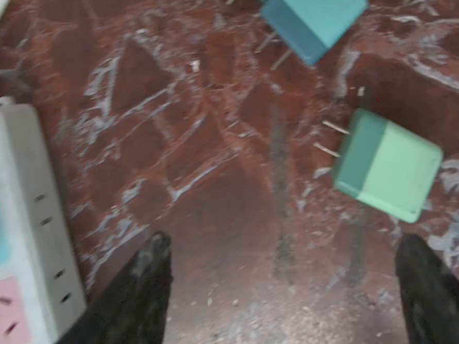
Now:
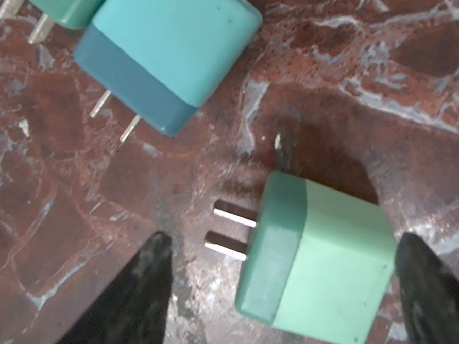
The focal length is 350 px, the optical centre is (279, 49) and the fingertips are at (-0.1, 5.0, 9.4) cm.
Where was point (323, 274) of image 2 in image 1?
[395, 160]
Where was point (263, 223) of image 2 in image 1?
[355, 128]
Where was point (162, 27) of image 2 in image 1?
out of view
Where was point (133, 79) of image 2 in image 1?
[295, 27]
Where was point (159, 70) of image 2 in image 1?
[312, 23]
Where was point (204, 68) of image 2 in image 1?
[338, 25]
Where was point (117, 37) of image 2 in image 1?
[290, 1]
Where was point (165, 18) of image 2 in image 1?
out of view
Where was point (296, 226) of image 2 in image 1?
[381, 126]
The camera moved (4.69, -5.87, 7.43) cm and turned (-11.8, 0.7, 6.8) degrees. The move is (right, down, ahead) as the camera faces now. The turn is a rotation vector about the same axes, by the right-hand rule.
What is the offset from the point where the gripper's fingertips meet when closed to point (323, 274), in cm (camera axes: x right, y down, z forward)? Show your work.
Same point in image 1: (395, 160)
Lens distortion: small
Corrected for the turn = (395, 160) rotated by (11.8, -0.7, -6.8) degrees = (394, 71)
Parallax in y = 71 - 274 = -203 px
Pixels from centre = 71 - 49 = 22 px
Depth = (focal length * move down - pixels from centre * move ahead) / parallax = (350 * (-5.87) - 22 * 7.43) / (-203) = (-2054.5 - 163.46) / (-203) = -2217.96 / (-203) = 10.9 cm
Right of the camera: about 1.4 cm
Down from the camera: about 6.6 cm
From the fingertips = (right, down, depth) - fingertips = (1.4, 6.6, 10.9) - (-0.1, 5.0, 9.4) = (1.5, 1.6, 1.5) cm
Between the fingers? no
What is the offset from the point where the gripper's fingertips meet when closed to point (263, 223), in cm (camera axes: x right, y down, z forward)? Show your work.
Same point in image 1: (355, 128)
Lens distortion: small
Corrected for the turn = (355, 128) rotated by (11.8, -0.7, -6.8) degrees = (353, 46)
Parallax in y = 46 - 223 = -177 px
Pixels from centre = 46 - 49 = -3 px
Depth = (focal length * move down - pixels from centre * move ahead) / parallax = (350 * (-5.87) - (-3) * 7.43) / (-177) = (-2054.5 - (-22.29)) / (-177) = -2032.21 / (-177) = 11.5 cm
Right of the camera: about -0.5 cm
Down from the camera: about 5.4 cm
From the fingertips = (right, down, depth) - fingertips = (-0.5, 5.4, 11.5) - (-0.1, 5.0, 9.4) = (-0.4, 0.4, 2.1) cm
Between the fingers? no
